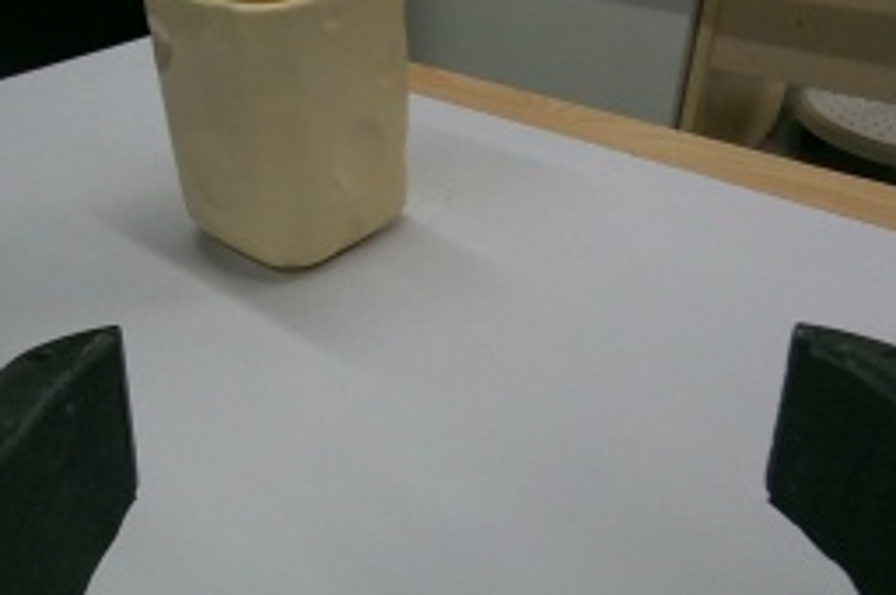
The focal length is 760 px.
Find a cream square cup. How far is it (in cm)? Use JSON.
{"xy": [278, 22], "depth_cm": 25.4}
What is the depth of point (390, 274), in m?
0.32
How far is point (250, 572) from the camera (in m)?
0.20
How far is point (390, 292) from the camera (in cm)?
30.9
